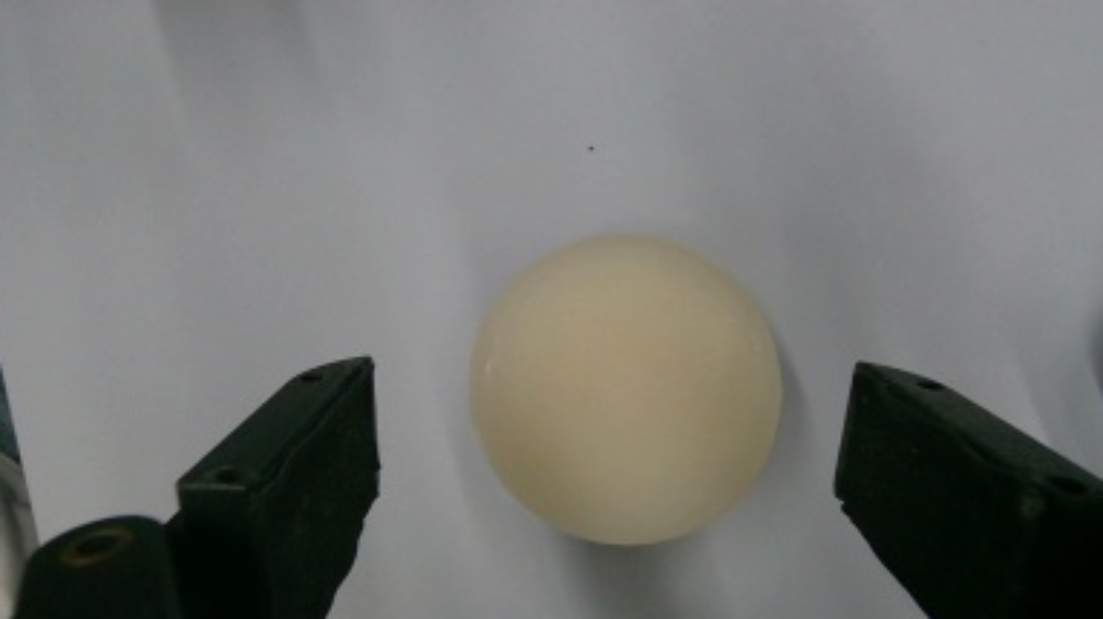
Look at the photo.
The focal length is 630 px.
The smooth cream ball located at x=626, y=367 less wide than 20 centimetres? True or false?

true

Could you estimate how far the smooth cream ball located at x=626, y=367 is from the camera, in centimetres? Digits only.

12.6

